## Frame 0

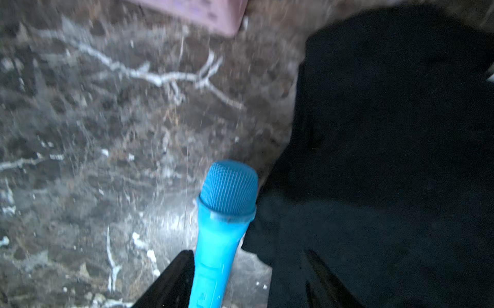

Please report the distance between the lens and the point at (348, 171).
Approximately 14.5 cm.
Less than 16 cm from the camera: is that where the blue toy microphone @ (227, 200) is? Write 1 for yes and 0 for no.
1
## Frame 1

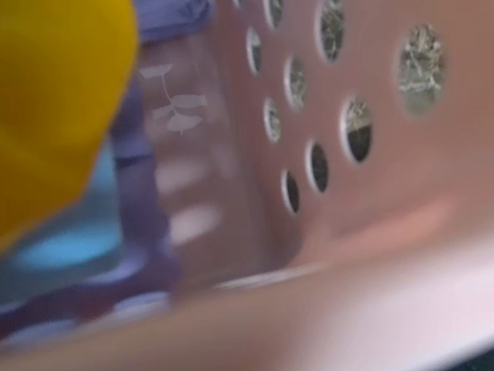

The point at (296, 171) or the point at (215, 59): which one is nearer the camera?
The point at (296, 171).
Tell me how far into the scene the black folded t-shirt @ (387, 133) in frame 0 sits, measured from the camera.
Approximately 13.7 cm.
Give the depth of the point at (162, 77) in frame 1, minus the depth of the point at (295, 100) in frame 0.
-4.0 cm.
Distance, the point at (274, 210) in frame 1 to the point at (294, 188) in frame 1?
Approximately 1.5 cm.
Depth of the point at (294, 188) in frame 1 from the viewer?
Approximately 8.8 cm.
